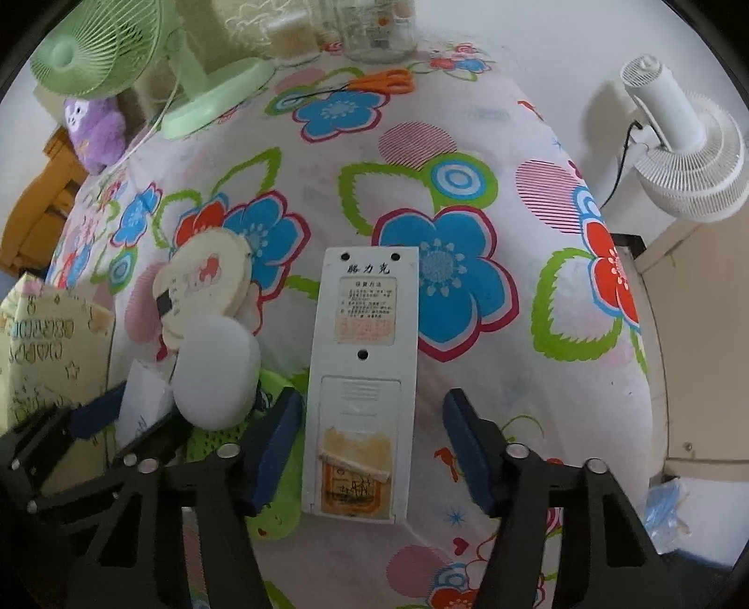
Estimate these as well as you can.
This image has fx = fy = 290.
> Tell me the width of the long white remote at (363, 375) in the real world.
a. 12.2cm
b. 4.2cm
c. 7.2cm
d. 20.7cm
b. 4.2cm
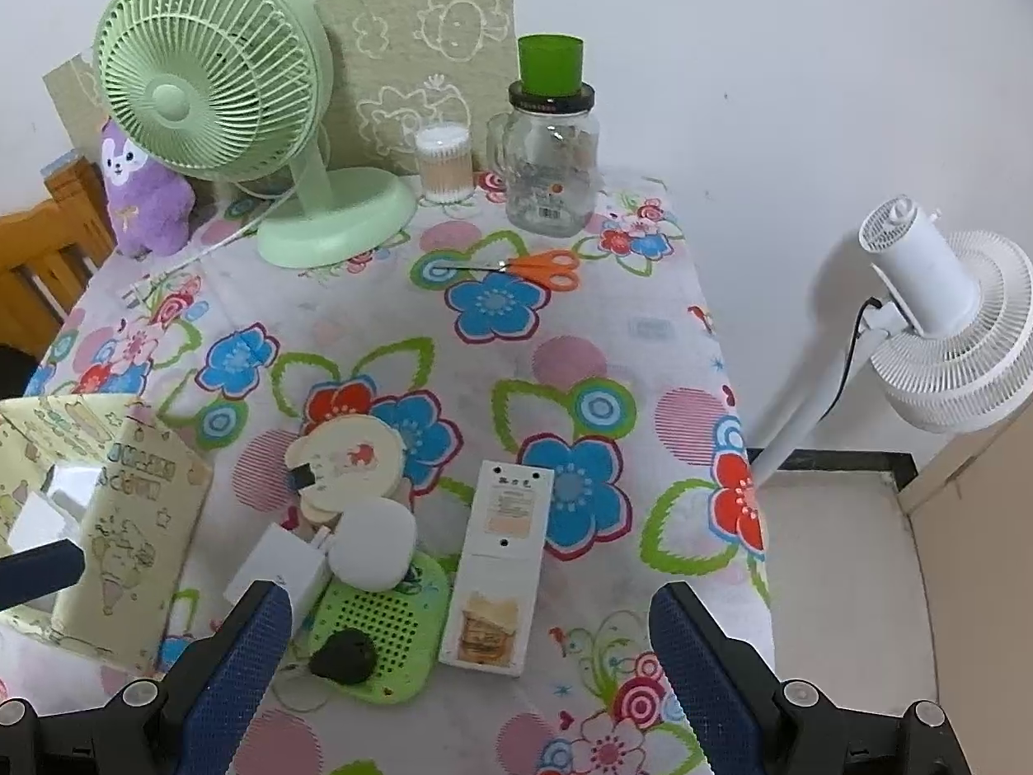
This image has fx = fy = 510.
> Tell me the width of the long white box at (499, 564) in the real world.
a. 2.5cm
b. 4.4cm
b. 4.4cm
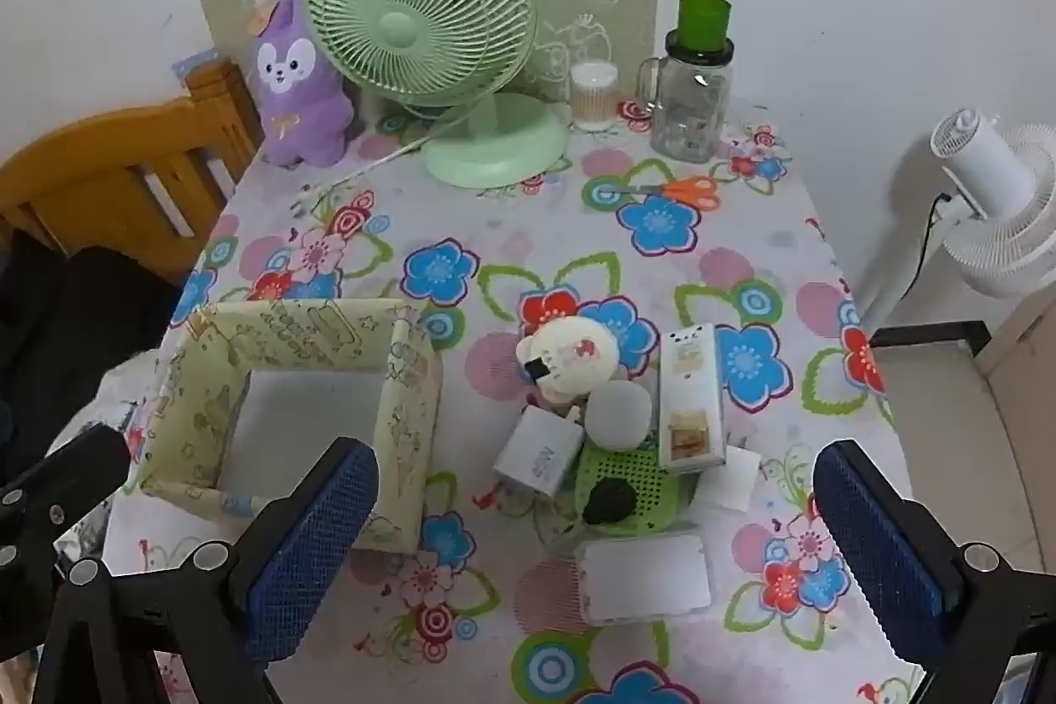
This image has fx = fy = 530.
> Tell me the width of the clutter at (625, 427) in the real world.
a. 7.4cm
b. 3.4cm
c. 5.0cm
c. 5.0cm
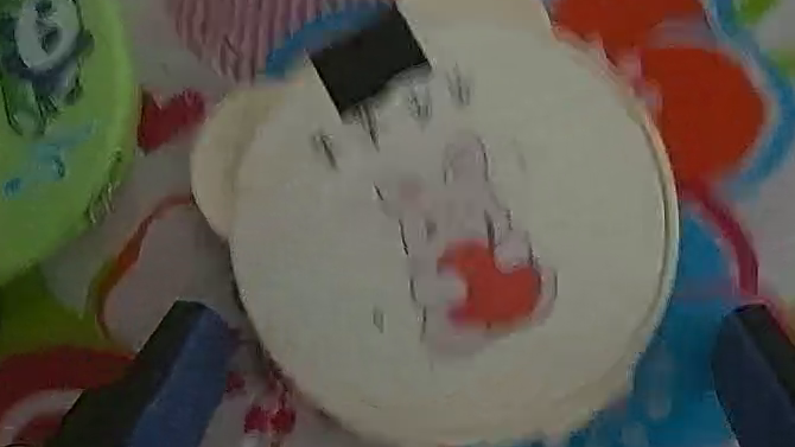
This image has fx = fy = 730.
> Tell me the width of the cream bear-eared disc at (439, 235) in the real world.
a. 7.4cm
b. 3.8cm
a. 7.4cm
